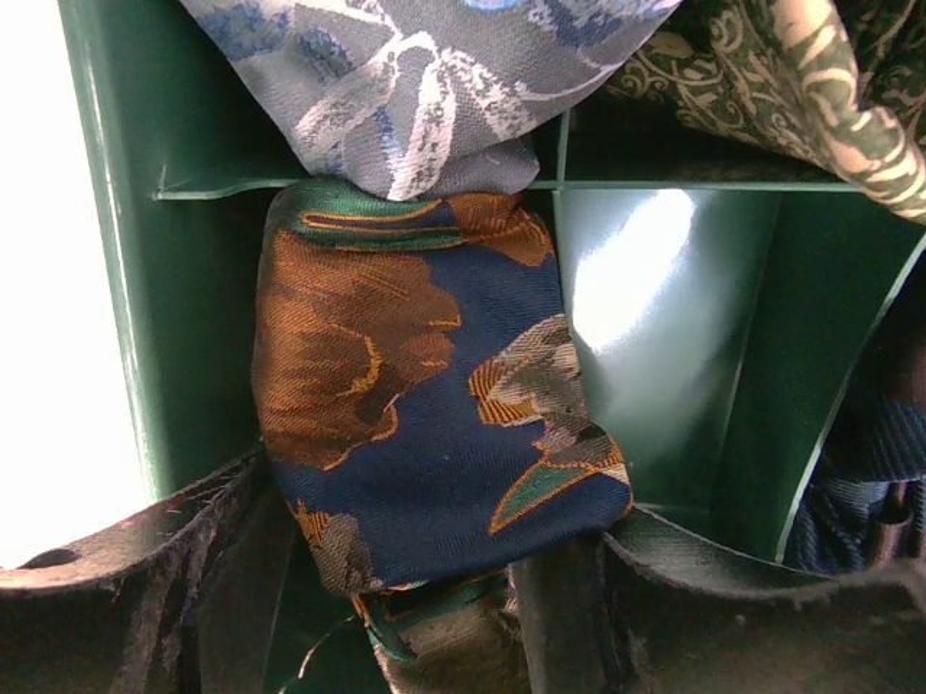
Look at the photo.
Measured from the fingertips, the fabric near (404, 87) is 9 centimetres away.
